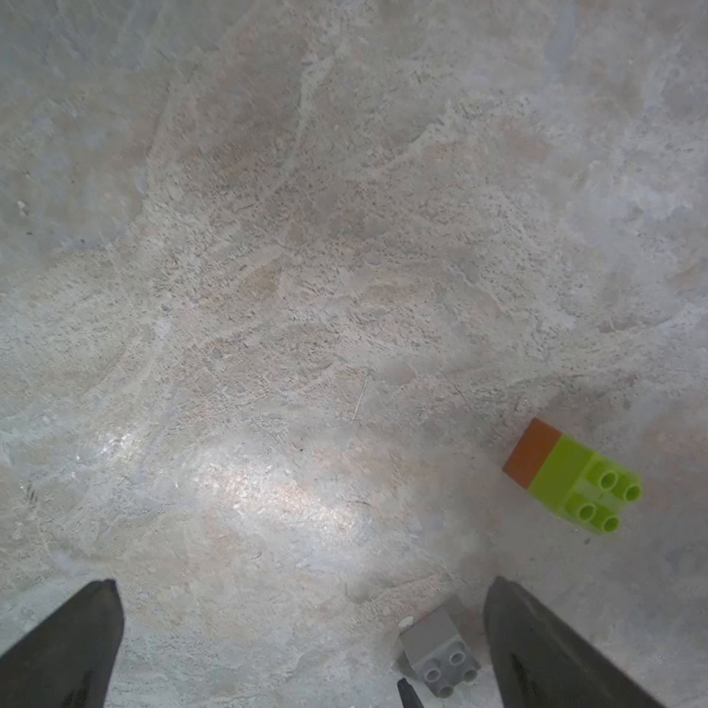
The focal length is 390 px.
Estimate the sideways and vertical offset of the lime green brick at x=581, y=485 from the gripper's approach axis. 125 millimeters to the right, then 35 millimeters down
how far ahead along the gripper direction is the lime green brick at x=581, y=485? Approx. 75 millimeters
